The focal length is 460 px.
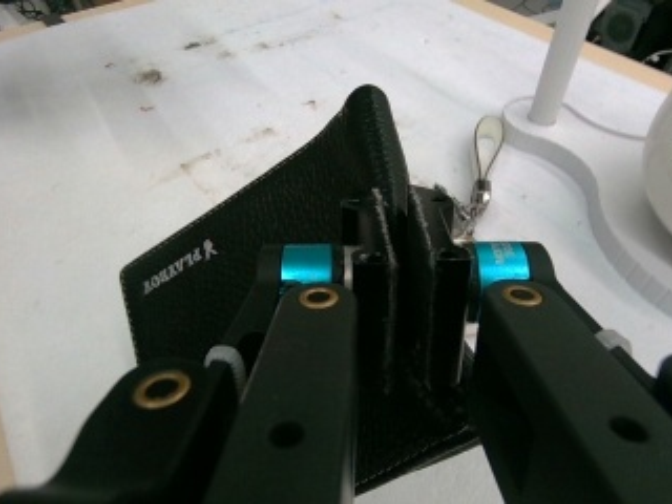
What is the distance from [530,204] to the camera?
0.289 m

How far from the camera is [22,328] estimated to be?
24.5 centimetres

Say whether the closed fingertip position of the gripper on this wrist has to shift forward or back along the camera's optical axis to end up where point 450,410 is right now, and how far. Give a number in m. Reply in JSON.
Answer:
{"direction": "back", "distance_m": 0.025}

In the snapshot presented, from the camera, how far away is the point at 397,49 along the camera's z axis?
0.439 meters

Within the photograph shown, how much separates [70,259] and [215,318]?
0.629ft

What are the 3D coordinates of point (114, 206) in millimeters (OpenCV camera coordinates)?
(-144, -30, 304)

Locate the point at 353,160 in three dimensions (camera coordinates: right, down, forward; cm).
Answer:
(0.5, -2.3, 11.6)

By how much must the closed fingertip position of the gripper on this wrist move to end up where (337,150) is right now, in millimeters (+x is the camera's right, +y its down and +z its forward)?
(-14, -34, 11)

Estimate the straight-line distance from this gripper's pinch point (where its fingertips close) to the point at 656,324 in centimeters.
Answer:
19.2

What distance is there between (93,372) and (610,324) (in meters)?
0.259

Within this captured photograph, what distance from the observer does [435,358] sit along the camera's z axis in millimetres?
87

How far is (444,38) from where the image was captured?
452mm

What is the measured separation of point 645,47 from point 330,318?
1.699 m

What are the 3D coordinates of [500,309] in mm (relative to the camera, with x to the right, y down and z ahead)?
(25, 9, 69)

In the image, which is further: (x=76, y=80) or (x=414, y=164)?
(x=76, y=80)

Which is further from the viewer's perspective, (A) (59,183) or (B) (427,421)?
(A) (59,183)

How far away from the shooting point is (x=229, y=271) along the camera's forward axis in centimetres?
12.9

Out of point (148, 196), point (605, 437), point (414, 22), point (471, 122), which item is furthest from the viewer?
point (414, 22)

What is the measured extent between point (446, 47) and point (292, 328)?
1.465 ft

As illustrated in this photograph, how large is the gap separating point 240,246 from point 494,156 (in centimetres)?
23.6

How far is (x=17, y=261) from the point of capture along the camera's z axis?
0.907 ft

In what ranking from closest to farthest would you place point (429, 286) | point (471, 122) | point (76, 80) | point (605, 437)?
point (605, 437)
point (429, 286)
point (471, 122)
point (76, 80)

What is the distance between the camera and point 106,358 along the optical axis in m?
0.230

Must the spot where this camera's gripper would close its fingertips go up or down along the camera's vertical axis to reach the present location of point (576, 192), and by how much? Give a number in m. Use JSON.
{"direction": "up", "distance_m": 0.046}

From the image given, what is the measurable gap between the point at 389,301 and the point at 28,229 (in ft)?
0.959

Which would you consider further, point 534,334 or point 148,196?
point 148,196

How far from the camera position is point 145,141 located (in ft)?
1.153
